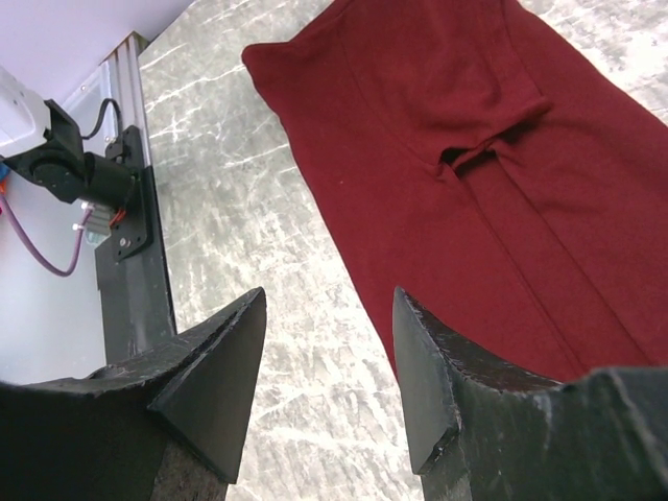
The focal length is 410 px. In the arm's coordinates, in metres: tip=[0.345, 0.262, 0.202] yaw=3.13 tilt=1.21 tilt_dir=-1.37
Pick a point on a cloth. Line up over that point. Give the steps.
Cloth: at (485, 177)
Going straight down, the gripper lands at: (459, 335)
Gap right in the picture ≈ 0.031 m
Gap up in the picture ≈ 0.119 m
Picture right, in the arm's axes = (cos(yaw), sin(yaw)) = (cos(3.13), sin(3.13)) = (-1.000, 0.012)
Picture up, in the arm's axes = (-sin(yaw), cos(yaw)) = (-0.012, -1.000)
Move = gap right · picture right + gap up · picture up = 0.031 · (-1.000, 0.012) + 0.119 · (-0.012, -1.000) = (-0.032, -0.119) m
Target = tip + move = (0.345, 0.262) + (-0.032, -0.119) = (0.313, 0.143) m
Length of the move = √((-0.032)² + (-0.119)²) = 0.123 m
Lined up to begin with (within 0.02 m)? 0.123 ≥ 0.02, so no
